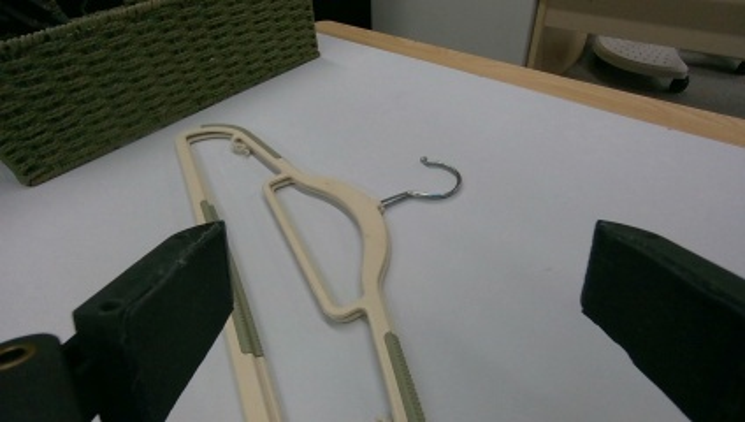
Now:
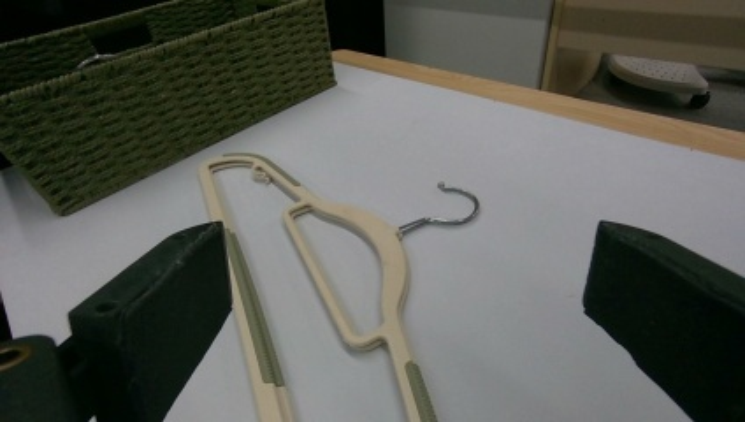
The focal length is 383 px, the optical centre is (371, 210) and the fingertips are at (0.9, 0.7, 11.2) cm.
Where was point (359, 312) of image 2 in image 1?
[339, 283]
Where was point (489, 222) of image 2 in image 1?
[471, 197]
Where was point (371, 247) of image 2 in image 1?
[353, 220]
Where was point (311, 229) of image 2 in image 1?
[292, 202]
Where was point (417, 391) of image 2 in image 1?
[396, 361]
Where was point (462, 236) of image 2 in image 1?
[445, 210]
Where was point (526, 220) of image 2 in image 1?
[508, 196]
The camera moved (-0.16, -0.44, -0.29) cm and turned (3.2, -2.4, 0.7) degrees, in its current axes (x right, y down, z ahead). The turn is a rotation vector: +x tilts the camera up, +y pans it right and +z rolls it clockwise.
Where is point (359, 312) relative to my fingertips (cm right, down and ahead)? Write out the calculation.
Same point in image 1: (339, 283)
Lens distortion: small
Corrected for the turn = (339, 283) rotated by (-3.2, 2.4, -0.7) degrees = (356, 306)
Parallax in y = 306 − 312 = -6 px, too small to triangulate
Depth by eye ≈ 25.4 cm
Right of the camera = (x − centre x) × depth / focal length = (359 − 371) × 25.4 / 383 = -0.8 cm
Down from the camera = (y − centre y) × depth / focal length = (312 − 210) × 25.4 / 383 = 6.8 cm
From the fingertips = (right, down, depth) − fingertips = (-0.8, 6.8, 25.4) − (0.9, 0.7, 11.2) = (-1.7, 6.1, 14.2) cm
If I closed now, would that point be between the fingertips? no
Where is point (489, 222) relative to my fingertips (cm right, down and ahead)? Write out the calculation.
Same point in image 1: (471, 197)
Lens distortion: small
Corrected for the turn = (471, 197) rotated by (-3.2, 2.4, -0.7) degrees = (488, 217)
Parallax in y = 217 − 222 = -5 px, too small to triangulate
Depth by eye ≈ 30.4 cm
Right of the camera = (x − centre x) × depth / focal length = (489 − 371) × 30.4 / 383 = 9.4 cm
Down from the camera = (y − centre y) × depth / focal length = (222 − 210) × 30.4 / 383 = 1.0 cm
From the fingertips = (right, down, depth) − fingertips = (9.4, 1.0, 30.4) − (0.9, 0.7, 11.2) = (8.5, 0.3, 19.2) cm
If I closed now, would that point be between the fingertips? no
